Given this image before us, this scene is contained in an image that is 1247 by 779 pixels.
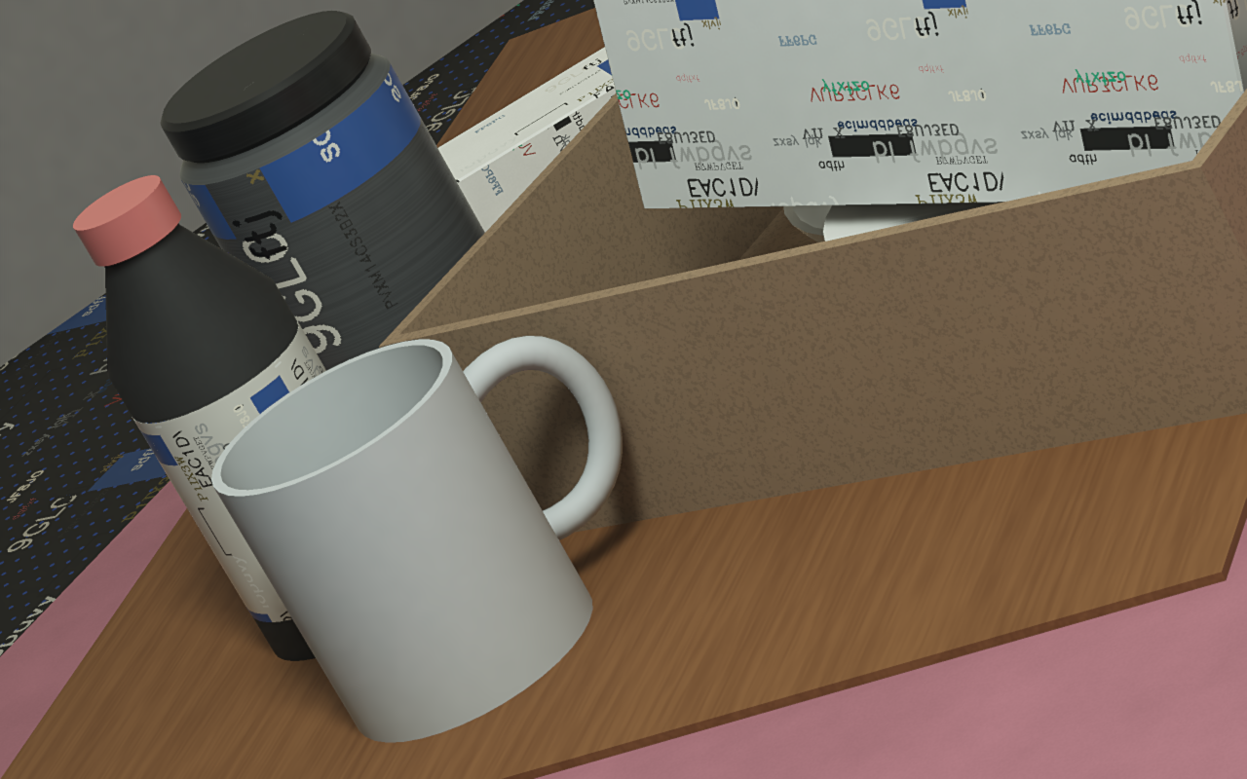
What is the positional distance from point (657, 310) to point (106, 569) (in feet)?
1.062

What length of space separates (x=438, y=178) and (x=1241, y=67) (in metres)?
0.306

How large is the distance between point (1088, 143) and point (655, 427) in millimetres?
158

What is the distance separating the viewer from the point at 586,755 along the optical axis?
130.0 centimetres

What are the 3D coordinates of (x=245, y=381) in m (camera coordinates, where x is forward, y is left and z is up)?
(1.420, 0.113, 0.002)

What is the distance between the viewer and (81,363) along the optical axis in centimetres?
443.8

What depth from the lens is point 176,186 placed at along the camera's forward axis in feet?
15.161

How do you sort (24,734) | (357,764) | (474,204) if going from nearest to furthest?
(357,764)
(24,734)
(474,204)

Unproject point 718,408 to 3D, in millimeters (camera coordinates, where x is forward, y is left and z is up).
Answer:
(1383, -28, -6)

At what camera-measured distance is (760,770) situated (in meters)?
1.247

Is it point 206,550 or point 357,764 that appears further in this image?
point 206,550

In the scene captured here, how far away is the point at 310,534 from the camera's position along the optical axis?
1.337 meters

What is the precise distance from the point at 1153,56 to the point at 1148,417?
0.101 m

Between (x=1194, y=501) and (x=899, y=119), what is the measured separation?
177 mm

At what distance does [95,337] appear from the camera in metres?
4.488

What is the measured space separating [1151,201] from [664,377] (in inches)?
7.30

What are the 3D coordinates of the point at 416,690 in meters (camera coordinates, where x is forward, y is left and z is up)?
(1.355, 0.059, -0.086)

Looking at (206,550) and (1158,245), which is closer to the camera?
(1158,245)

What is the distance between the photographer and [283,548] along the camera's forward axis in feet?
4.413

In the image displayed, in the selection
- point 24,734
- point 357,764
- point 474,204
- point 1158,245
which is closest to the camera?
point 1158,245

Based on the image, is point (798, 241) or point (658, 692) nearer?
point (658, 692)

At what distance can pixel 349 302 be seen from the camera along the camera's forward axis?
149.5 centimetres

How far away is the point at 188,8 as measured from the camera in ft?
15.116
